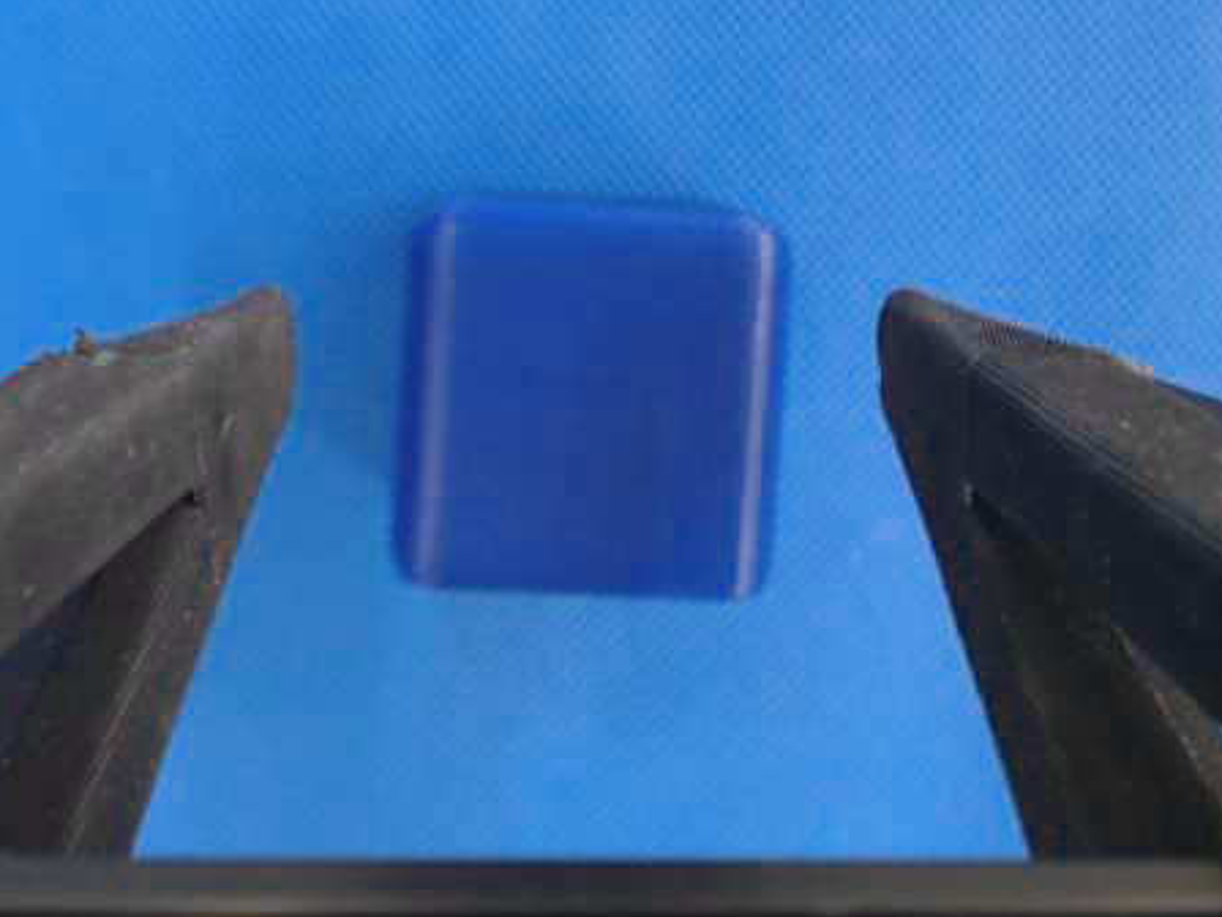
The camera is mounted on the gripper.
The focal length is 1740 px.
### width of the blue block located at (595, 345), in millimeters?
38 mm

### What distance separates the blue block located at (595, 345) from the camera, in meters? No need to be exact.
0.17 m

